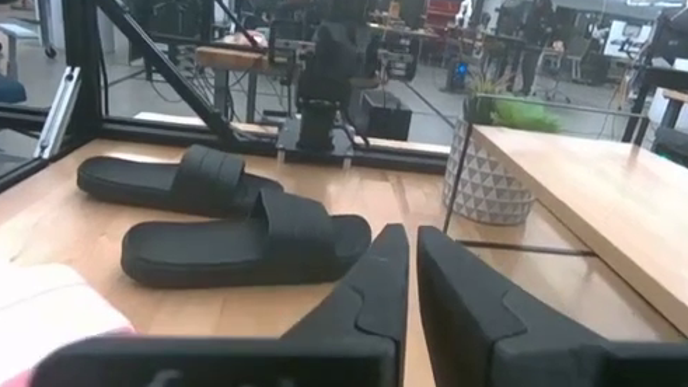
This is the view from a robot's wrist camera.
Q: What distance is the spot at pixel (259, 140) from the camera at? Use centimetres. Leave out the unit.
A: 74.6
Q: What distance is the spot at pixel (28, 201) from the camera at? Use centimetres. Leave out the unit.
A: 51.1
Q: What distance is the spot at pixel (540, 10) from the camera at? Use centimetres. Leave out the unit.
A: 393.1
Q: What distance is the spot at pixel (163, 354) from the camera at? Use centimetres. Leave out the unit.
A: 3.6
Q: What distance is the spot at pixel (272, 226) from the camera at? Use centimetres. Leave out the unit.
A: 40.9
